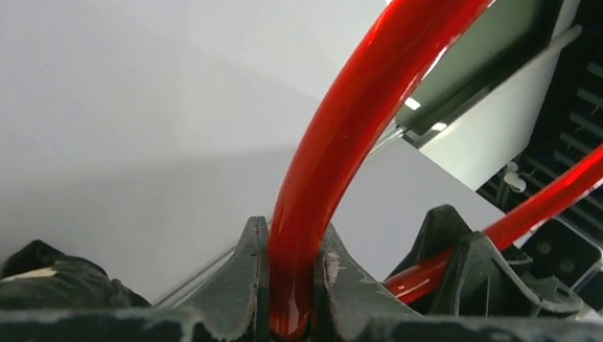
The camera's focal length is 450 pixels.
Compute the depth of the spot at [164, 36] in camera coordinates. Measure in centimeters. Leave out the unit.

69

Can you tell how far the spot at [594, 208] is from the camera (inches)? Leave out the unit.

97

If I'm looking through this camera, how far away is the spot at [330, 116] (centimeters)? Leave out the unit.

9

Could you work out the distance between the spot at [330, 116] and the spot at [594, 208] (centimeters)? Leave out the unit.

287

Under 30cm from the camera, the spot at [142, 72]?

no

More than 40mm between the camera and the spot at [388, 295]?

yes

